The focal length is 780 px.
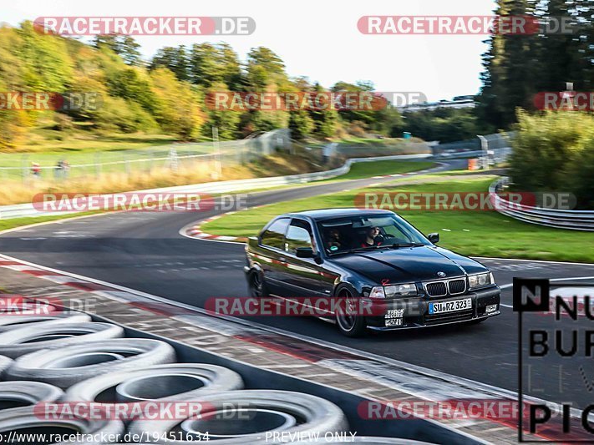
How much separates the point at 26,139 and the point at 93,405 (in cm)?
6150

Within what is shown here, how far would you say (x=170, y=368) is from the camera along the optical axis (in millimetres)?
6578

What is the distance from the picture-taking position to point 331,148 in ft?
240

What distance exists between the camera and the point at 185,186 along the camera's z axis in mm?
43836

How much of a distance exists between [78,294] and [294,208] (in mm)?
24008

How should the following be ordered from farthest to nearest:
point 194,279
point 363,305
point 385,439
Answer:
point 194,279, point 363,305, point 385,439

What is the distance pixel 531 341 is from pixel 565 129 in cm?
2468

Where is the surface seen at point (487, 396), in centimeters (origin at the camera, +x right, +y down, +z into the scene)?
(144, 132, 587)

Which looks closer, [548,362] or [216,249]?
[548,362]

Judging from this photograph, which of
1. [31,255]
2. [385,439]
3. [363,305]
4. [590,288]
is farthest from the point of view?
[31,255]

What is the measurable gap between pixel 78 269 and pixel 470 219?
56.0ft

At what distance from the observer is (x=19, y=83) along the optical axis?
6762cm

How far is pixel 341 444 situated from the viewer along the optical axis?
459 centimetres

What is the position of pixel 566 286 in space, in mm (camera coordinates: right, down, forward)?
(4016, 960, 11548)

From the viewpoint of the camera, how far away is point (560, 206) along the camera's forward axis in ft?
93.4

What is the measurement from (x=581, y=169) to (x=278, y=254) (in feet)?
66.1

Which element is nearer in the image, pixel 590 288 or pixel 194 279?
pixel 590 288

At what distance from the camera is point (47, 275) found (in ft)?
49.7

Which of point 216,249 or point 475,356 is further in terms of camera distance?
point 216,249

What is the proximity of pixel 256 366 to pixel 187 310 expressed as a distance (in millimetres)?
4757

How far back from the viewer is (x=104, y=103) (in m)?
74.8

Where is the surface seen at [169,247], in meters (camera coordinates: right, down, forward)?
(-3.38, 0.66, 20.64)

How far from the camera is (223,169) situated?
53.5 meters
